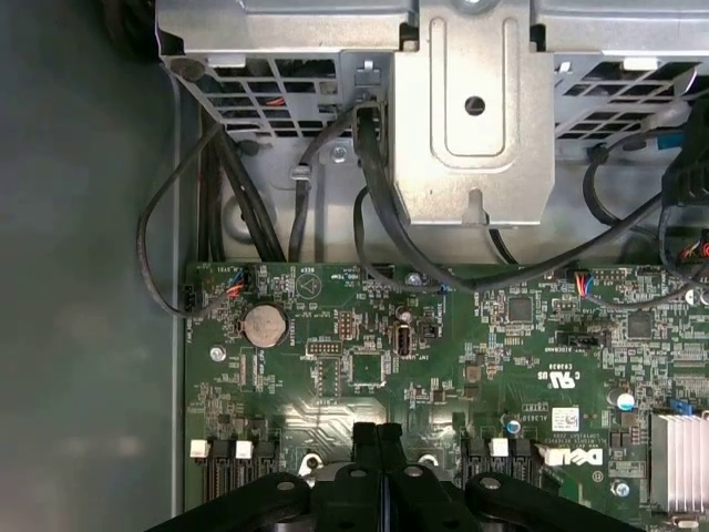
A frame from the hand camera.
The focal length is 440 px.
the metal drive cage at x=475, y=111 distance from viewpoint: 13.2 centimetres
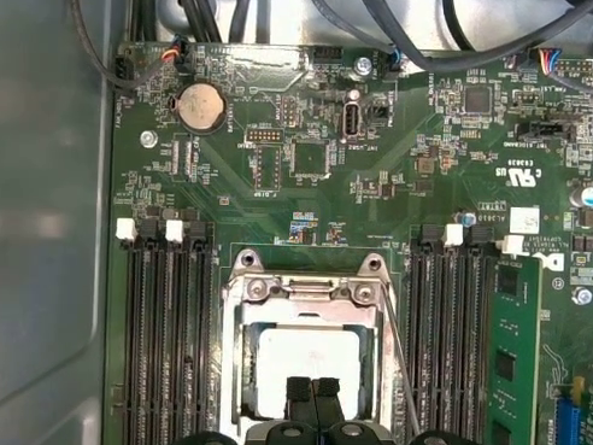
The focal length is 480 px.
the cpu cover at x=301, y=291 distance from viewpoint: 20.6 centimetres
